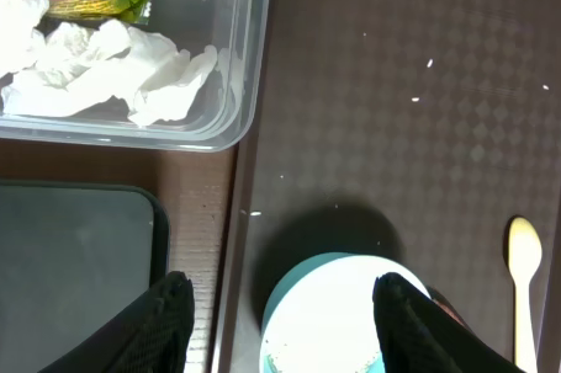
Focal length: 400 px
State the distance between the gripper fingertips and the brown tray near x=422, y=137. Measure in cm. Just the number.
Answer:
24.2
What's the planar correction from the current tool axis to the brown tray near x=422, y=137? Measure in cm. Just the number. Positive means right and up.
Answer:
(10.8, -5.3)
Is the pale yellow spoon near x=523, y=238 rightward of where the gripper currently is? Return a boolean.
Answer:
True
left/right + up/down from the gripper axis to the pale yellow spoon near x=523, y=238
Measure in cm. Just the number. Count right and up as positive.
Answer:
(20.1, -13.7)
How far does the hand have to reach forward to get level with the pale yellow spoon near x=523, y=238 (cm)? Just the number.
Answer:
19.5
